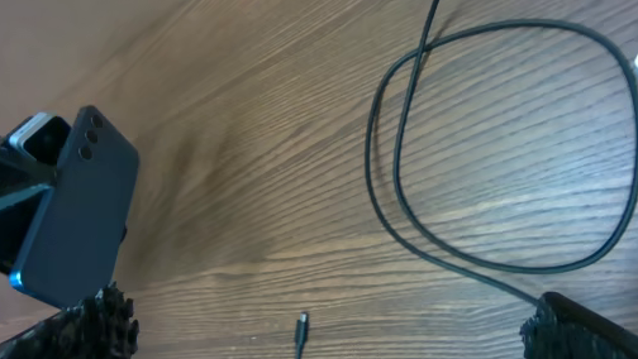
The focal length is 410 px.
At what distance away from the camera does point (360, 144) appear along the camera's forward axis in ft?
1.229

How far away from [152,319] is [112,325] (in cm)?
48.4

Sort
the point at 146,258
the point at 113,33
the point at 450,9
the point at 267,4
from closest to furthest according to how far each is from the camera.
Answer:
the point at 450,9 → the point at 267,4 → the point at 146,258 → the point at 113,33

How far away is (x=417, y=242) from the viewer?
0.331m

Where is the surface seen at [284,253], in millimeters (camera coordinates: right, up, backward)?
(-34, -73, -411)

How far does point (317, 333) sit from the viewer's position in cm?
37.8

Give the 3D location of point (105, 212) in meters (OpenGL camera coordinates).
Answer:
(-0.167, -0.026, -0.331)

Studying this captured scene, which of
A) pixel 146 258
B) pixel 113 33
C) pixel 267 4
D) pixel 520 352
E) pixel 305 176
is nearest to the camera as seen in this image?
pixel 520 352

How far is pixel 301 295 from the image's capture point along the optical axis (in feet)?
1.287

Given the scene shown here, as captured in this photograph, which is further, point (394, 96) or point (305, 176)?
point (305, 176)

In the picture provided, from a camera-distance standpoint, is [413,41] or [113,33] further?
[113,33]

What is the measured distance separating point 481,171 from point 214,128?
32.0 cm

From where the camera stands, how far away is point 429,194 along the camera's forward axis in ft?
1.080

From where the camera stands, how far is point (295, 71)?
0.433m

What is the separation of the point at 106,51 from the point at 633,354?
0.754 m

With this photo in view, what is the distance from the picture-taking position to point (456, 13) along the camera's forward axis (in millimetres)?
334

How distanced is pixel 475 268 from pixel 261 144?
25.3cm

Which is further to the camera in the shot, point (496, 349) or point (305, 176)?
point (305, 176)

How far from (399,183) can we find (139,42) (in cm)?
49.4

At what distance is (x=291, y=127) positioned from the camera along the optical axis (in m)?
0.426

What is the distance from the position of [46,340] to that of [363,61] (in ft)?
1.155

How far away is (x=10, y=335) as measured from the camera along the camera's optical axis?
757mm

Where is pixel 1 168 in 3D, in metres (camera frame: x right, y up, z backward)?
(-0.228, 0.008, -0.304)
